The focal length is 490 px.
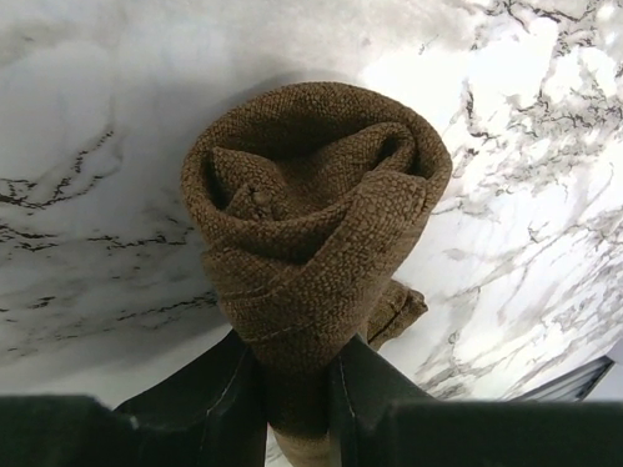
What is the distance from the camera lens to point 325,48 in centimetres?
11.3

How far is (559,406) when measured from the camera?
0.106 ft

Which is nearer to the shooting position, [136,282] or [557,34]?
[136,282]

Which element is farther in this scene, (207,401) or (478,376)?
(478,376)

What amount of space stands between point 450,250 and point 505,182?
0.035m

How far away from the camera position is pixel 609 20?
17.4cm

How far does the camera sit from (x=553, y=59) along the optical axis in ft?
0.550

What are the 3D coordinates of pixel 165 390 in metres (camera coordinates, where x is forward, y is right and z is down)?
(0.081, -0.025, 0.026)

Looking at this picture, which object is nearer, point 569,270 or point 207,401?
point 207,401

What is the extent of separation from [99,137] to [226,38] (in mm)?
32

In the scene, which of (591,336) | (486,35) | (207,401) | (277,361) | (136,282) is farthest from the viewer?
(591,336)

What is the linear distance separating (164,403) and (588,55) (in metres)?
0.187

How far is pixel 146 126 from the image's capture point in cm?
10.0

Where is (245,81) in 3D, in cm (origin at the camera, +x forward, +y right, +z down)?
(10.6, -1.4, -3.3)

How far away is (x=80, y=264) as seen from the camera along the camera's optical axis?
0.109 meters

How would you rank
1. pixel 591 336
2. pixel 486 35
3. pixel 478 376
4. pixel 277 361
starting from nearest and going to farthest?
pixel 277 361 → pixel 486 35 → pixel 478 376 → pixel 591 336

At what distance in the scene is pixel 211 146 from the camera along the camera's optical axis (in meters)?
0.103

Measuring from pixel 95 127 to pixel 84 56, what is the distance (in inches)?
0.53

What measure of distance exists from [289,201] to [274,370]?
0.117 feet

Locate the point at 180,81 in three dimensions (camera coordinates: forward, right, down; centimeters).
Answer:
(9.8, -2.6, -3.0)

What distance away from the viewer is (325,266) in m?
0.091

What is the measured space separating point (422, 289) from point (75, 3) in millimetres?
170

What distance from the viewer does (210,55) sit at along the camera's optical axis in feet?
0.324
